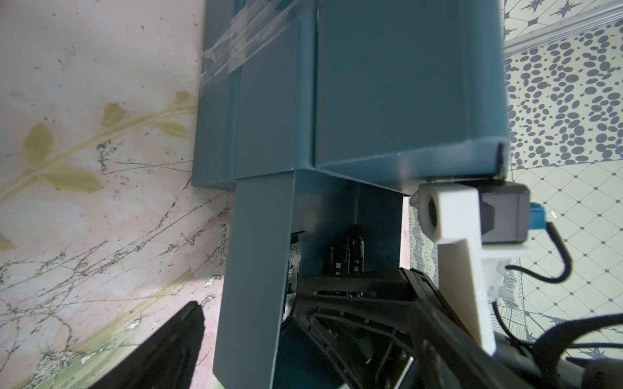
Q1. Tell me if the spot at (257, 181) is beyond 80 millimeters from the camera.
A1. yes

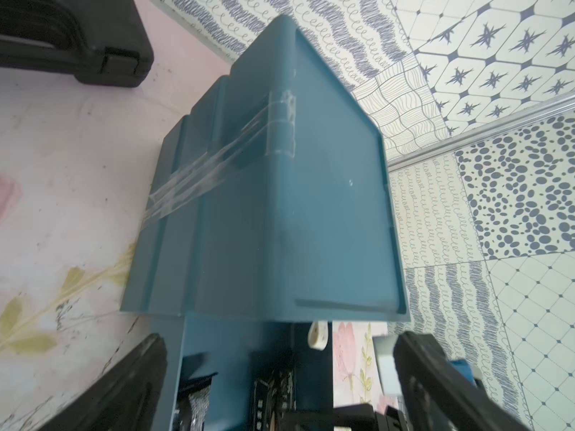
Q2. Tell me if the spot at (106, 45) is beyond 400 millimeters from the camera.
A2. no

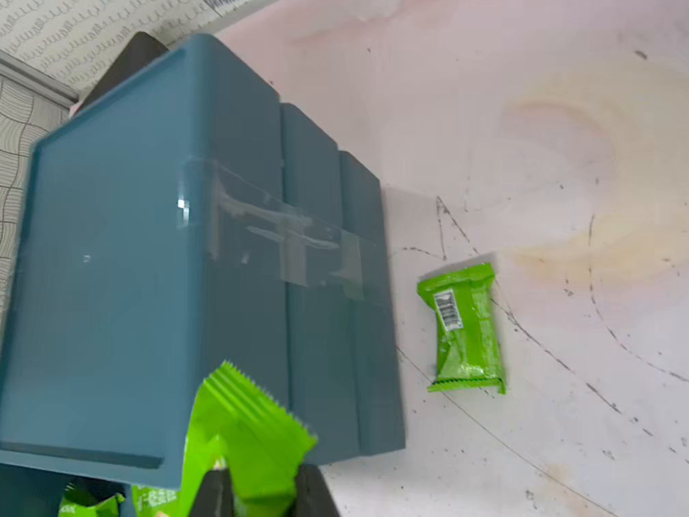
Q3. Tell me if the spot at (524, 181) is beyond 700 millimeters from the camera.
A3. no

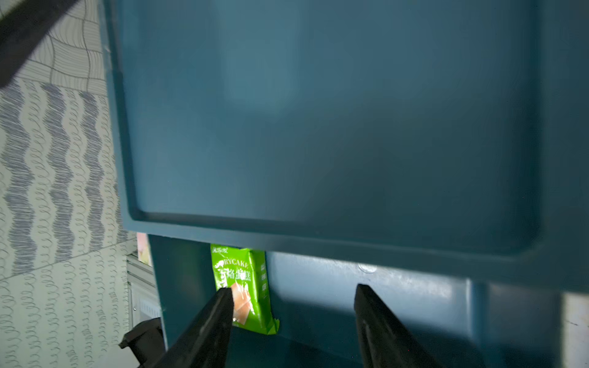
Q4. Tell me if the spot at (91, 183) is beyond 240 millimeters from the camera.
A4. yes

